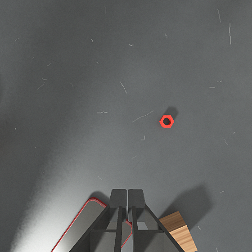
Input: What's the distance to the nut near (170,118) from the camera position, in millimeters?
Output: 229 mm
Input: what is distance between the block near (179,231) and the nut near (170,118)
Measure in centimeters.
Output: 13.7 cm
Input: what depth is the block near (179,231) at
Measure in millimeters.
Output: 207 mm
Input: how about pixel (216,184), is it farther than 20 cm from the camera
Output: yes
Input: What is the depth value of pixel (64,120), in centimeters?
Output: 23.9 cm
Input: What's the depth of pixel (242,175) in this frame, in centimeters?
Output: 23.8 cm
